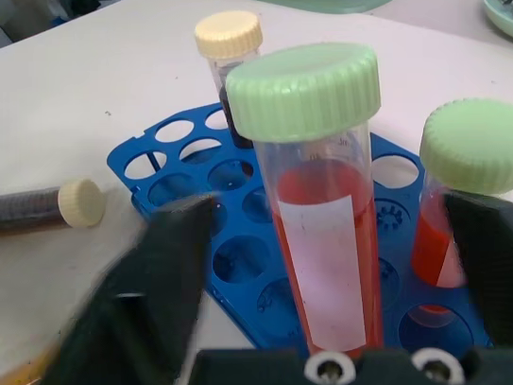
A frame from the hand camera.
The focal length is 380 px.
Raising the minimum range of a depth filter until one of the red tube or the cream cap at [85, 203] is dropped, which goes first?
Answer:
the red tube
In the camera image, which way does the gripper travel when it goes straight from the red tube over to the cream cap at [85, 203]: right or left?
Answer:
left
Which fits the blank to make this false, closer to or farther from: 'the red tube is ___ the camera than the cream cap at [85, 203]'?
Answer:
farther from
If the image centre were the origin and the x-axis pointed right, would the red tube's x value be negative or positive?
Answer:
positive
